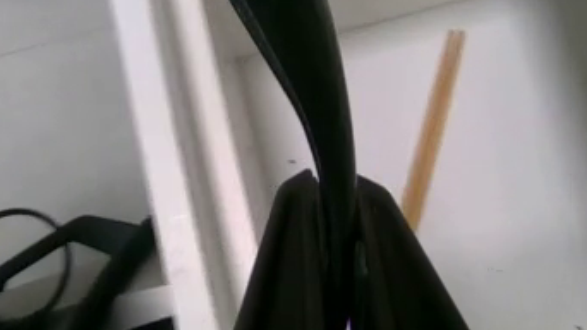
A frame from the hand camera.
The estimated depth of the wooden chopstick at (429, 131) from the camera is 38.6 cm.
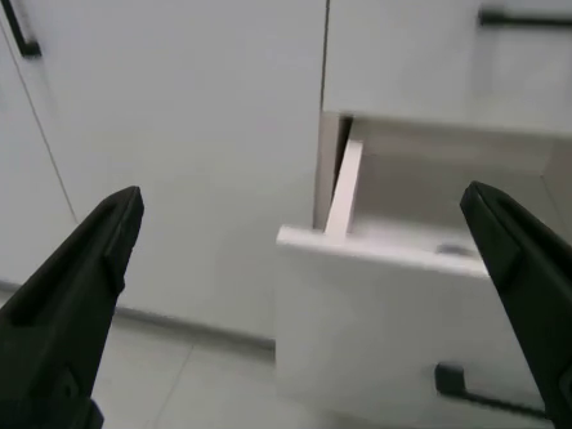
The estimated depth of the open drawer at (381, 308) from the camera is 31.4 cm.
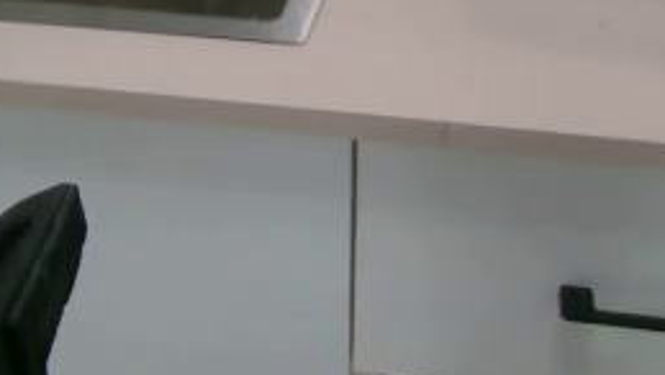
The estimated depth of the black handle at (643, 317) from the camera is 49.8 cm.
